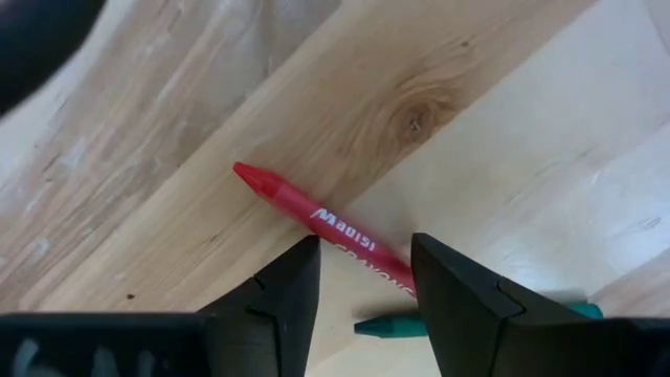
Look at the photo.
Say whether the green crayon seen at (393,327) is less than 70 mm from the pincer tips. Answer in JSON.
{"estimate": true}

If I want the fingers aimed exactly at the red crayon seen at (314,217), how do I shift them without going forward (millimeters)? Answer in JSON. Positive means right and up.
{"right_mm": -17, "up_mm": 13}

